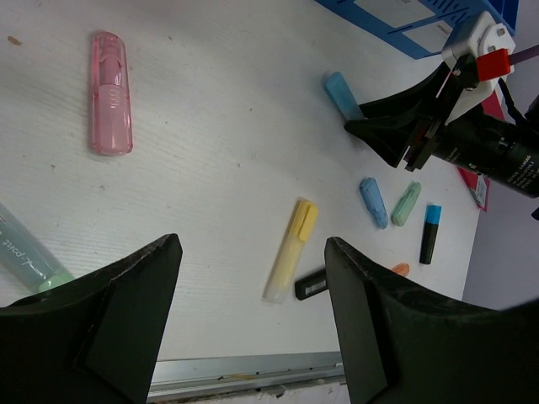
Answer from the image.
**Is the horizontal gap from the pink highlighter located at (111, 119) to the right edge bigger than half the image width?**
Yes

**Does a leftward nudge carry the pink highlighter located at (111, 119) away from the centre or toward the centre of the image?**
Away from the centre

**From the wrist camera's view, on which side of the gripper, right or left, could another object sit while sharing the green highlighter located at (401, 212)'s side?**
Right

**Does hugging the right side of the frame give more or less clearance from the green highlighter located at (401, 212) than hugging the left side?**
Less

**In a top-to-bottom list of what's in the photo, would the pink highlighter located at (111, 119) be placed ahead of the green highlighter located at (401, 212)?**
Yes

